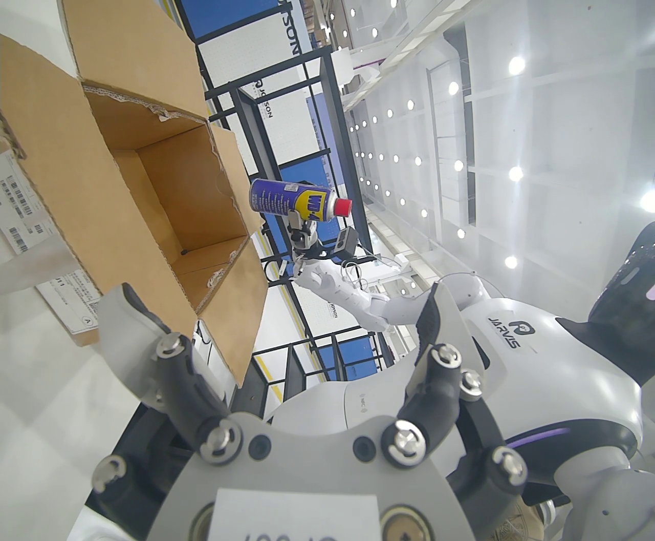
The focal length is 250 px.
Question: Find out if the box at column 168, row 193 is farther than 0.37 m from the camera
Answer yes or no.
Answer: yes

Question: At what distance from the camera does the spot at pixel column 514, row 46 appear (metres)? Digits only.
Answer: 3.16

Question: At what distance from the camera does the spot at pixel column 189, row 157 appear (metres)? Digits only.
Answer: 0.46

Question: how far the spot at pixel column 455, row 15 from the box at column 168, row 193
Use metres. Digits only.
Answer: 5.59

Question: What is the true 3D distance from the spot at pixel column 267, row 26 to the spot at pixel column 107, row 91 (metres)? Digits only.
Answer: 3.12

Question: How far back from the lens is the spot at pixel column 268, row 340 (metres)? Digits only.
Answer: 2.53

